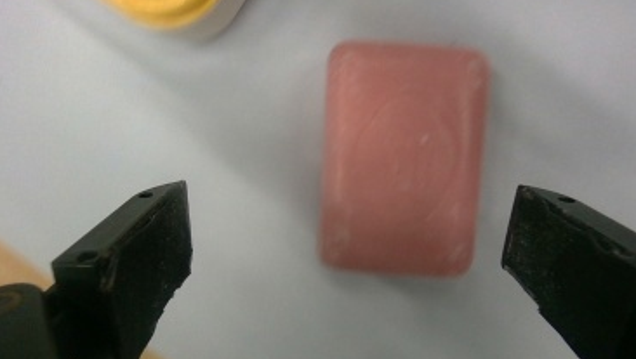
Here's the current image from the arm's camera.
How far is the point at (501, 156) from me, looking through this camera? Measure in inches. 6.0 in
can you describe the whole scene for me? a pinkish rounded rectangular block, likely a bar of soap, sits on a whitish surface with black gripper fingers on either side. part of a rounded yellow and white object shows at the top left, and something tan peeks in at the lower left. the image is a bit blurry.
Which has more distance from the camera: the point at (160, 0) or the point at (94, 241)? The point at (160, 0)
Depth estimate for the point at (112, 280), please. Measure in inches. 2.4 in
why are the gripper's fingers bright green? they're not green, the gripper's fingers are black.
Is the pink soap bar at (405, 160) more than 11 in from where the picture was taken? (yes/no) No
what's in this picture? a pink bar that looks like soap lies on a pale surface between two black gripper fingers, with part of a yellow and white object at the top.
